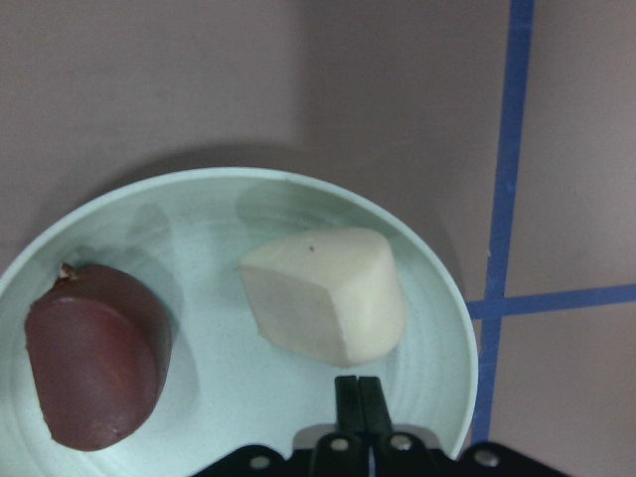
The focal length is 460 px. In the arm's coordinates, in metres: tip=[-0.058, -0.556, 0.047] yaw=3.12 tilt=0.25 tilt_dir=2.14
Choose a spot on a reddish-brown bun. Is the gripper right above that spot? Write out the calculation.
Reddish-brown bun: at (94, 369)
Going straight down, the gripper lands at: (332, 335)
Error right in the picture: about -0.086 m
Error up in the picture: about 0.018 m, after correcting for the viewing angle (in raw pixels, the point is below the landing spot)
Picture right, in the arm's axes = (cos(yaw), sin(yaw)) = (cos(3.12), sin(3.12)) = (-1.000, 0.022)
Picture up, in the arm's axes = (-sin(yaw), cos(yaw)) = (-0.022, -1.000)
Move = error right * picture right + error up * picture up = -0.086 * (-1.000, 0.022) + 0.018 * (-0.022, -1.000) = (0.086, -0.020) m
New position = tip + move = (-0.058, -0.556) + (0.086, -0.020) = (0.028, -0.576) m
Distance to move = sqrt(0.086^2 + (-0.020)^2) = 0.088 m
Lined up (within 0.02 m)? 0.088 >= 0.02, so no
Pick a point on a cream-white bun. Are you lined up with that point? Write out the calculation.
Cream-white bun: at (322, 298)
Going straight down, the gripper lands at: (332, 335)
Error right in the picture: about -0.010 m
Error up in the picture: about 0.038 m
Picture right, in the arm's axes = (cos(yaw), sin(yaw)) = (cos(3.12), sin(3.12)) = (-1.000, 0.022)
Picture up, in the arm's axes = (-sin(yaw), cos(yaw)) = (-0.022, -1.000)
Move = error right * picture right + error up * picture up = -0.010 * (-1.000, 0.022) + 0.038 * (-0.022, -1.000) = (0.009, -0.038) m
New position = tip + move = (-0.058, -0.556) + (0.009, -0.038) = (-0.049, -0.594) m
Distance to move = sqrt(0.009^2 + (-0.038)^2) = 0.039 m
Lined up (within 0.02 m)? 0.039 >= 0.02, so no
